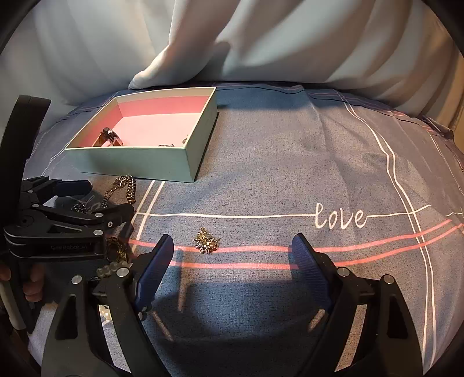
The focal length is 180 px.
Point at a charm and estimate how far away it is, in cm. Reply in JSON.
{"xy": [205, 242], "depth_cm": 14.0}
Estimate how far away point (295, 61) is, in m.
0.255
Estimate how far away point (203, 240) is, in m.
0.141
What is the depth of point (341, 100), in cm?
30.5
